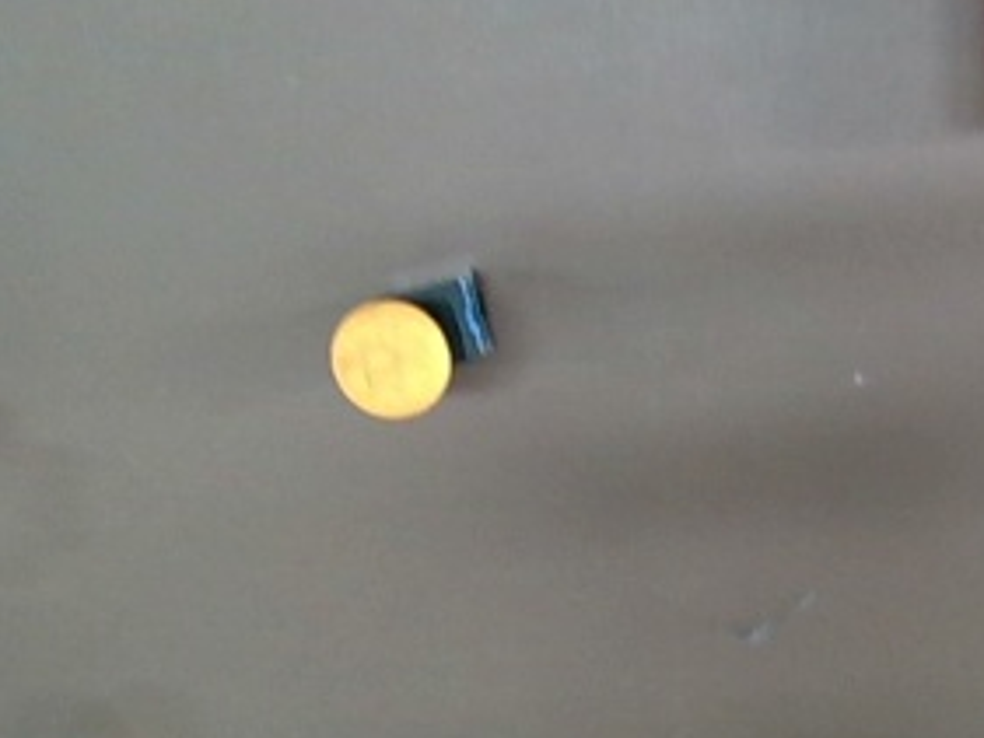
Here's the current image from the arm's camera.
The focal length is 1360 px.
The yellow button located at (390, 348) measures 37 mm across.
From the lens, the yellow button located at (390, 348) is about 438 mm away.
